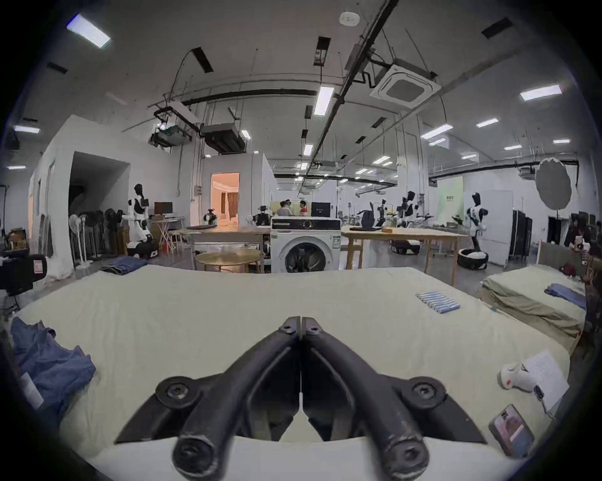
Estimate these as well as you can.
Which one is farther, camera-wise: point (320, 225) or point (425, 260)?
point (425, 260)
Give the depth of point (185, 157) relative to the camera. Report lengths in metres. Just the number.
4.70
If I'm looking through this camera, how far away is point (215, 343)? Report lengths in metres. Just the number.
0.38
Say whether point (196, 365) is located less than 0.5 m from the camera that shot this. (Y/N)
Y
